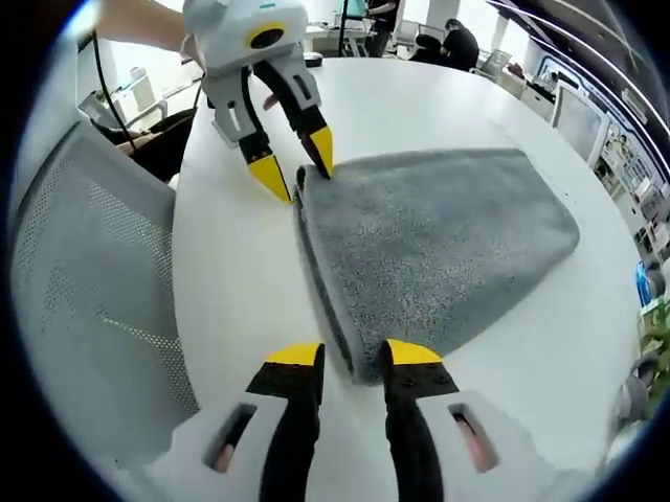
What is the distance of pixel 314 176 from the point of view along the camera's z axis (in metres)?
0.192

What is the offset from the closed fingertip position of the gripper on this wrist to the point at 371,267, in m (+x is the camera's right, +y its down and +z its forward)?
(0.005, -0.040, 0.022)

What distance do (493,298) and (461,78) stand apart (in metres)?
0.806

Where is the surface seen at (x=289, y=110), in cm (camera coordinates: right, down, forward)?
(-5.1, -11.8, 16.3)

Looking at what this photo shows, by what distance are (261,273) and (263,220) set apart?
0.049 metres

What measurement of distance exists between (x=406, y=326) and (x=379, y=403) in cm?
5.3

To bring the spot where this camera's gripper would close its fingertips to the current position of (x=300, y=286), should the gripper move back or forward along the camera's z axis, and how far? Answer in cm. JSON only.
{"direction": "forward", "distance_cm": 2.2}

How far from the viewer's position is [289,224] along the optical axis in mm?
175

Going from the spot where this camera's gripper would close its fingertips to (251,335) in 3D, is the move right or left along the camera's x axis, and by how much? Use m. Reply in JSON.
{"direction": "left", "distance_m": 0.075}

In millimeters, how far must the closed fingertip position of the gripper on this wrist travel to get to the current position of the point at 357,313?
15

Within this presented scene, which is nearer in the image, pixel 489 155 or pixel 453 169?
pixel 453 169

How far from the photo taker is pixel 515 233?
0.175 m

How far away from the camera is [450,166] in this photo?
0.217m

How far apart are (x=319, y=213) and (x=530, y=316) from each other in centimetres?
20.9

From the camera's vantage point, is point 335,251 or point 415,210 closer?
point 335,251

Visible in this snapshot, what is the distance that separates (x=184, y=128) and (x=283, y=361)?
33.13 inches

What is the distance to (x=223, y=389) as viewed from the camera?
10.7 centimetres

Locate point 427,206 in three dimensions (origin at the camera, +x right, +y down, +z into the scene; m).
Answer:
(0.070, -0.034, 0.183)

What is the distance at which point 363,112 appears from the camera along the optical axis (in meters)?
0.283

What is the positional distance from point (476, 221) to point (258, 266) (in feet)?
0.626

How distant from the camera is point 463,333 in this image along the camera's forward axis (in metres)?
0.130

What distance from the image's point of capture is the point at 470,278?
148mm

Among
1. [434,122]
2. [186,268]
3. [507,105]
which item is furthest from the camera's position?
[507,105]

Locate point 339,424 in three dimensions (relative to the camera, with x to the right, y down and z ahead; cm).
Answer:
(-0.5, 11.1, 10.3)

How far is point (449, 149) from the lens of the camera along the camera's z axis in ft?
0.775

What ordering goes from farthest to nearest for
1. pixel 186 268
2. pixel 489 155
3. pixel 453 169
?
pixel 489 155 > pixel 453 169 > pixel 186 268

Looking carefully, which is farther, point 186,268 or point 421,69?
point 421,69
